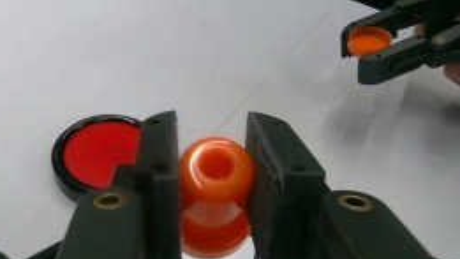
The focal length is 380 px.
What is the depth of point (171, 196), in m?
0.077
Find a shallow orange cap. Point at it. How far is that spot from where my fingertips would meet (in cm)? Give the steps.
Where the fingertips would meet: pixel (202, 164), depth ≈ 10.8 cm
Shallow orange cap: pixel (370, 37), depth ≈ 26.2 cm
Ahead = object depth − fingertip depth = 26.2 − 10.8 = 15.4 cm
Right of the fingertips ≈ 12.3 cm
Down from the fingertips ≈ -9.5 cm
Total distance = √(ahead² + right² + down²) = √(15.4² + 12.3² + (-9.5)²) = 21.9 cm
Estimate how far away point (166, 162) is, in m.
0.080
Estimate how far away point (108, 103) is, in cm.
27.4
